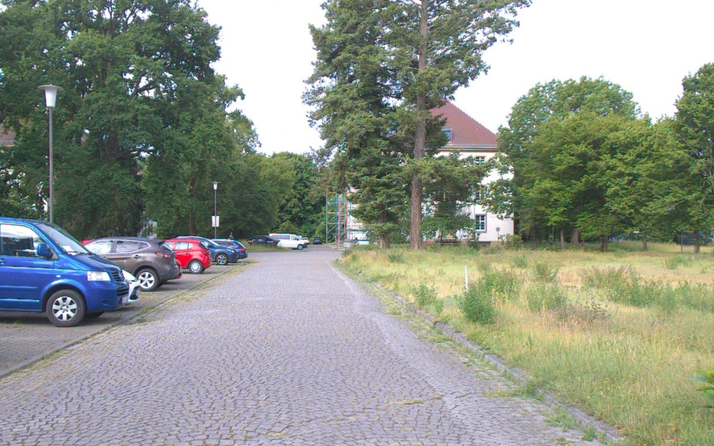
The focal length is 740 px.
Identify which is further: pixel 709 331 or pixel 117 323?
pixel 117 323

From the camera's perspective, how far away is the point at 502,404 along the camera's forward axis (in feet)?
23.5

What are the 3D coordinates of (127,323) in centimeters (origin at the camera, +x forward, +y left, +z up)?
(1494, 467, -195)

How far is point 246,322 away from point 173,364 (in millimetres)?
4616

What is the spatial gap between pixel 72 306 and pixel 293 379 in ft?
23.9

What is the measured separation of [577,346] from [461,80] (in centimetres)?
4987

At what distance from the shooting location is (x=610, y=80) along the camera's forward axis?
78.1 meters

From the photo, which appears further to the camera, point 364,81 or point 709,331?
point 364,81

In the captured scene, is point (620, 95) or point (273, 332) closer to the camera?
point (273, 332)

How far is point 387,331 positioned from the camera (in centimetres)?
1254

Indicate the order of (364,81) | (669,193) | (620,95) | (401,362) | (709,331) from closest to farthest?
(401,362) → (709,331) → (669,193) → (364,81) → (620,95)

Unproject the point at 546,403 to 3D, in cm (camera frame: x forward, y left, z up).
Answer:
(720, -185, -168)

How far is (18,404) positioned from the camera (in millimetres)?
7086

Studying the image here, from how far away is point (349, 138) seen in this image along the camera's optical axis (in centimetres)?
5334

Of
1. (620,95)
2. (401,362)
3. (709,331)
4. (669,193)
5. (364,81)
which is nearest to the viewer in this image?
(401,362)

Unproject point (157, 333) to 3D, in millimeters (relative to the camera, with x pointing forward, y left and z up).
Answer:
(12429, 3386, -1782)

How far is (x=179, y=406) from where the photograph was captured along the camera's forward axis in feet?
21.9

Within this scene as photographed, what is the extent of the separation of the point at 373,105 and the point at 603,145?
1806 cm

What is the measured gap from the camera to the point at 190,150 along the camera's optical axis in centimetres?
6506

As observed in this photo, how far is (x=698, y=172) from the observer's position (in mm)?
43216

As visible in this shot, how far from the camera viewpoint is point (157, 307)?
17.9 meters

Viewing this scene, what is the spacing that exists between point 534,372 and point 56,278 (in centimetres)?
926

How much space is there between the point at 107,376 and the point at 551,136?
189 feet
